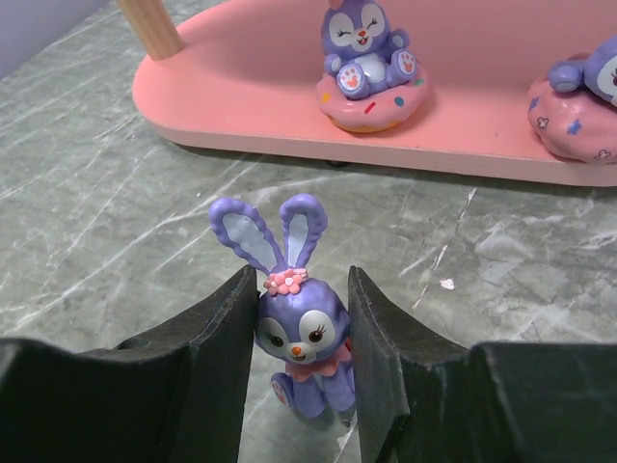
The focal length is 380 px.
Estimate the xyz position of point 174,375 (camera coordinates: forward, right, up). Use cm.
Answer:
(6.0, -2.3, -2.3)

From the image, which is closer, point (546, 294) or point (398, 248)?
point (546, 294)

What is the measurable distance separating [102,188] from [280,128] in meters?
0.15

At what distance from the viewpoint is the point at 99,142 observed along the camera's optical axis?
310 millimetres

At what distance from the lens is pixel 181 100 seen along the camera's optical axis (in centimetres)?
26.8

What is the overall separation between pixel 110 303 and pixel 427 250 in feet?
0.59

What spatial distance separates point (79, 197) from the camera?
0.28 m

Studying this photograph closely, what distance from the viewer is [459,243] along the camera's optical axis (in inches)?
7.61

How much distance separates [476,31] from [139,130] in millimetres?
260

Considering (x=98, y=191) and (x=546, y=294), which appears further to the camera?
(x=98, y=191)

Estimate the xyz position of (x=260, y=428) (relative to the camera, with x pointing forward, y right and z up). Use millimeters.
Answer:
(164, -24, -87)

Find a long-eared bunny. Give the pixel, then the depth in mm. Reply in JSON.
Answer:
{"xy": [299, 328], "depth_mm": 128}

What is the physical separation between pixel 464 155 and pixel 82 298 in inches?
9.08

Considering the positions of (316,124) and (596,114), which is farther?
(316,124)

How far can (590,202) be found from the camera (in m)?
0.19

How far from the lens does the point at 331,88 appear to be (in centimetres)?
20.5

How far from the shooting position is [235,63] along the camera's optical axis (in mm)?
279

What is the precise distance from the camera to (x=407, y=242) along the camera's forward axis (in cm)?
20.0

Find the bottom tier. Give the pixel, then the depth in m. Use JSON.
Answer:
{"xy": [482, 125], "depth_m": 0.194}
